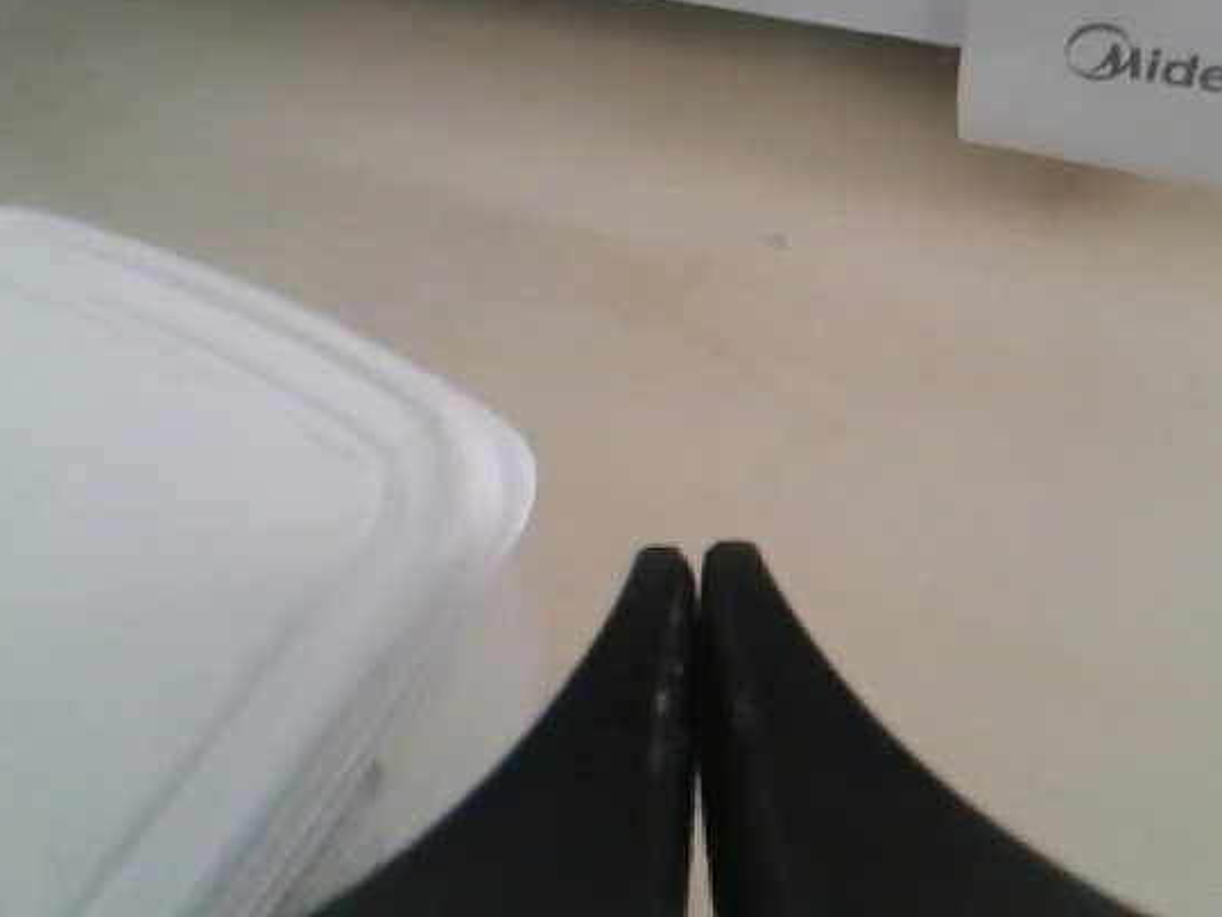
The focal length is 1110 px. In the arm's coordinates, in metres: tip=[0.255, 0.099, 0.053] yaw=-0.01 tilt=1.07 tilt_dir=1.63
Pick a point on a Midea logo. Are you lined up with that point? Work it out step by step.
Midea logo: pixel (1164, 62)
Where the gripper would land if lowered straight down: (737, 825)
Offset right in the picture ≈ 0.086 m
Offset up in the picture ≈ 0.120 m
Picture right, in the arm's axes = (cos(yaw), sin(yaw)) = (cos(-0.01), sin(-0.01)) = (1.000, -0.010)
Picture up, in the arm's axes = (-sin(yaw), cos(yaw)) = (0.010, 1.000)
Move = offset right * picture right + offset up * picture up = 0.086 * (1.000, -0.010) + 0.120 * (0.010, 1.000) = (0.087, 0.119) m
Target = tip + move = (0.255, 0.099) + (0.087, 0.119) = (0.342, 0.218) m
Length of the move = sqrt(0.087^2 + 0.119^2) = 0.147 m
Lined up (within 0.02 m)? 0.147 >= 0.02, so no
